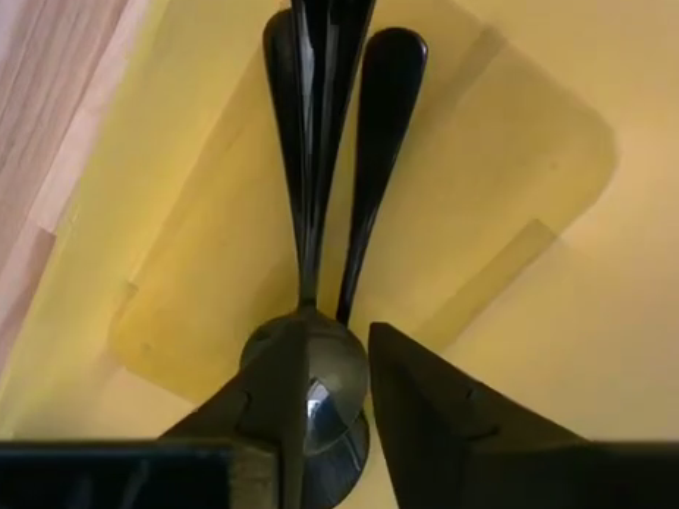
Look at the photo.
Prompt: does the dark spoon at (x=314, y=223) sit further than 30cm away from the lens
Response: No.

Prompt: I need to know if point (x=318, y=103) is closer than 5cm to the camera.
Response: No.

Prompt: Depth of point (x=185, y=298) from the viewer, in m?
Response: 0.165

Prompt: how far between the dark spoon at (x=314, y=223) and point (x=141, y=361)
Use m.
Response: 0.095

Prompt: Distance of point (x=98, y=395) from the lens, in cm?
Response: 18.7

